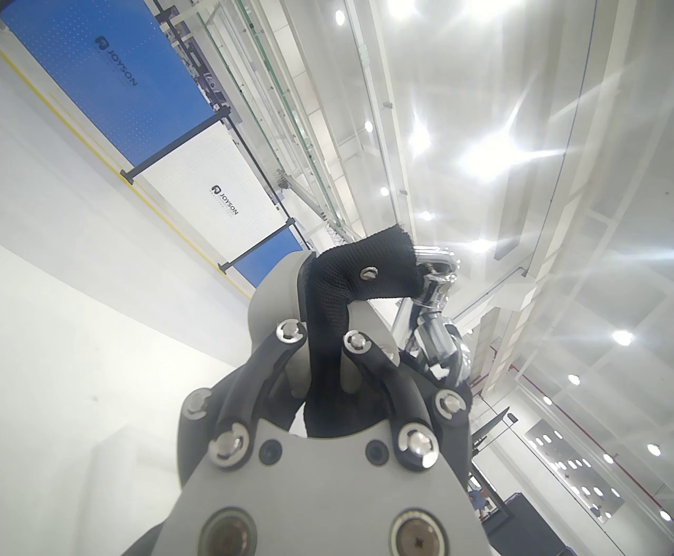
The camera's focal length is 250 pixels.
### distance camera the surface at (140,286)
A: 2.32 m B: 1.65 m
B

### Relative to the camera, is the surface at (568,235) nearer than the surface at (182,178)?
A: Yes B: No
B

### Checking: how far is the surface at (516,443) from my camera right now?
A: 15.44 m B: 8.00 m
B

### How much extra depth does the surface at (176,234) have over the surface at (60,320)?
A: 9.80 m B: 2.45 m C: 4.90 m
B

### Need depth of the surface at (563,185) from the camera.
A: 9.02 m B: 2.56 m C: 4.81 m D: 16.91 m
C

